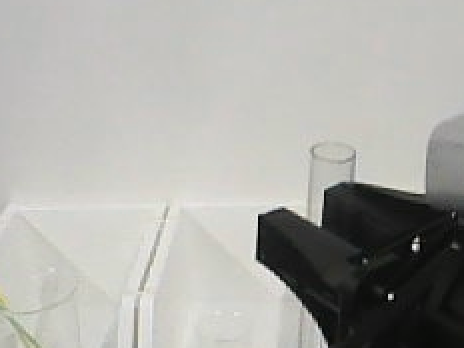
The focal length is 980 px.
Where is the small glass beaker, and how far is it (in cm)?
(225, 335), 94.4 cm
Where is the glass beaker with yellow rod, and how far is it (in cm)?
(43, 307), 98.5 cm
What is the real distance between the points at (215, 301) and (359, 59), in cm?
28.8
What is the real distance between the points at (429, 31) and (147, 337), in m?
0.377
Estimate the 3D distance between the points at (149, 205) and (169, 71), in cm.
13.6
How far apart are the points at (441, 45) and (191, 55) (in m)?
0.233
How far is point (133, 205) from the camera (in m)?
0.965
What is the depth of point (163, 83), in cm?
92.3
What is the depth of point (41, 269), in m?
0.974
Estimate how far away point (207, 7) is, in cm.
89.7
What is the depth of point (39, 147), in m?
0.945
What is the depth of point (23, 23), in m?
0.900
